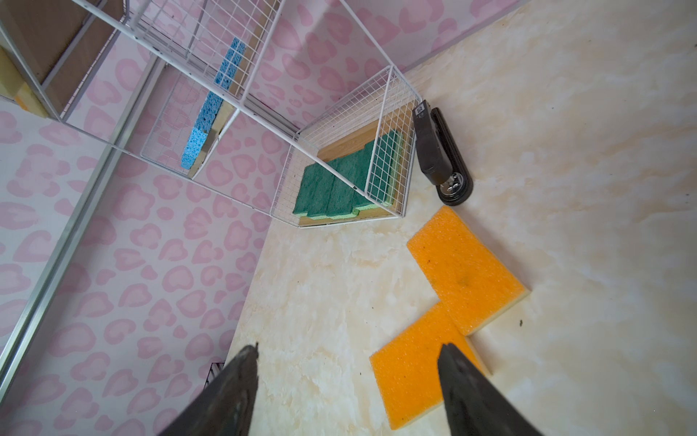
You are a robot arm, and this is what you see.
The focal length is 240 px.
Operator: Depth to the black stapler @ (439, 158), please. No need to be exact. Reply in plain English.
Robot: Around 26 centimetres.
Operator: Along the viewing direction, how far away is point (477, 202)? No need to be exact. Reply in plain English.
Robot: 28 centimetres, roughly.
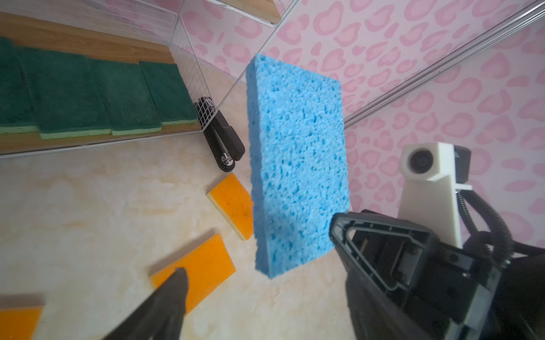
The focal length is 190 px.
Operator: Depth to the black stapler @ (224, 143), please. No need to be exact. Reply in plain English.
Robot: Around 39 centimetres.
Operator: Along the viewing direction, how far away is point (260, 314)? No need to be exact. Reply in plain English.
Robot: 36 centimetres, roughly.
